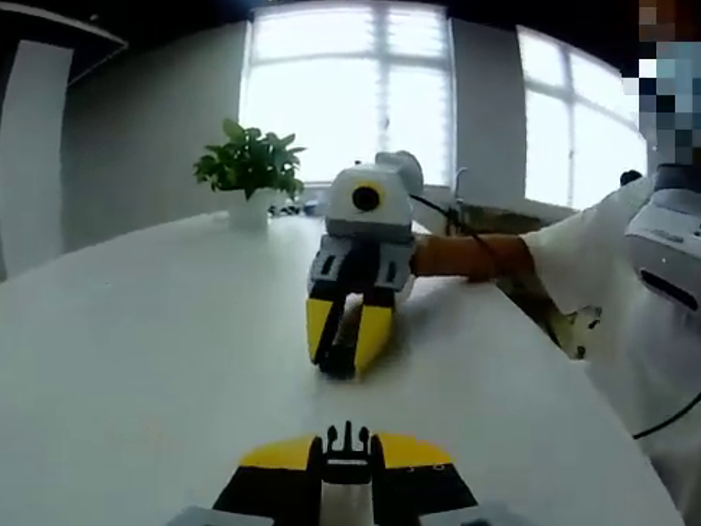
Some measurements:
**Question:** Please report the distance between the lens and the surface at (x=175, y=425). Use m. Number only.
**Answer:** 0.134

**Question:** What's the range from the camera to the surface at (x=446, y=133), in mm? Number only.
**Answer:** 2261

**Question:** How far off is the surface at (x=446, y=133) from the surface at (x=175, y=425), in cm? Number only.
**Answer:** 258.1

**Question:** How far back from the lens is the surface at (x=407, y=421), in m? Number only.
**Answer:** 0.154

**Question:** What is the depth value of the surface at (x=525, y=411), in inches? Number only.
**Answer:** 6.1

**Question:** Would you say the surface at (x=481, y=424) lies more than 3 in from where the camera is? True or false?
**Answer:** true

